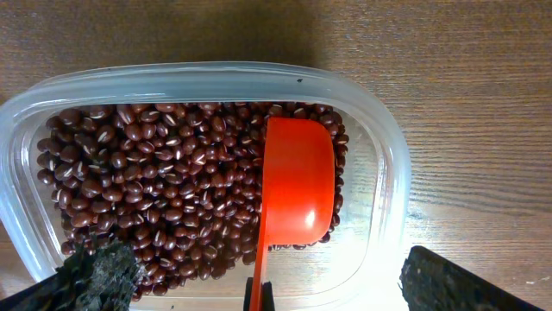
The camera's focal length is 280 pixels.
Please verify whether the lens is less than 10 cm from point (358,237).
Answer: no
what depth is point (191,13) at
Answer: 15.0 cm
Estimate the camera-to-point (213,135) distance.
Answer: 12.5 cm
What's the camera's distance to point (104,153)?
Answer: 11.1 cm
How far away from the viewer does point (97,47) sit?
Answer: 15.7 cm
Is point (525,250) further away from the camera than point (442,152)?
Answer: yes
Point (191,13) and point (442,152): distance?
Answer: 17.3 cm
